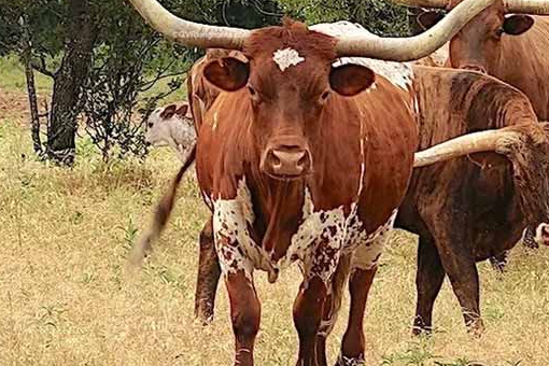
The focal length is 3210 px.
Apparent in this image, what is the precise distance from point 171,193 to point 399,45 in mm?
1270

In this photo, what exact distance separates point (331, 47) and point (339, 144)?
0.45 metres

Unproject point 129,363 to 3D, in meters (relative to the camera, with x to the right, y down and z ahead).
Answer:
(-0.60, 0.74, 13.24)

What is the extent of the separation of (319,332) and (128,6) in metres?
15.3

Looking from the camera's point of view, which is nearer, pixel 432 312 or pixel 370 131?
pixel 370 131

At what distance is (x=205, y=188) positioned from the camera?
42.9 ft

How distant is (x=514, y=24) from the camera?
19942mm

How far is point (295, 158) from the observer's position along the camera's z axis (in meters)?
11.3

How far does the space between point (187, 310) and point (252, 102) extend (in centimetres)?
451

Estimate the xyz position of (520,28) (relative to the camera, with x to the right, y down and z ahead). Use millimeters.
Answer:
(1534, -964, 19971)

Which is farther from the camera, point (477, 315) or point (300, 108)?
point (477, 315)

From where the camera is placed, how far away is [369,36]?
1284cm

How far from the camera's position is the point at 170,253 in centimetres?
1983

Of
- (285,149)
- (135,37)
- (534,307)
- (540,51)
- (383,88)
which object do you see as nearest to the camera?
(285,149)

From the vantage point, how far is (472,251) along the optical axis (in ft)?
51.2

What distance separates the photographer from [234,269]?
12.3 meters

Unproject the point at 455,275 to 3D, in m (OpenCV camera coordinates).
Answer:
(0.86, 0.44, 15.28)

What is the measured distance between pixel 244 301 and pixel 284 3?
77.0ft

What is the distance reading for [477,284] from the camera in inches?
607

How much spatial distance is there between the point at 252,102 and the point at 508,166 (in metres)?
3.47

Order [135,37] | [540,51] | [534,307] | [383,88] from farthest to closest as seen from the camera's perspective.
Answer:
[135,37], [540,51], [534,307], [383,88]

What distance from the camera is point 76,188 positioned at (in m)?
23.7
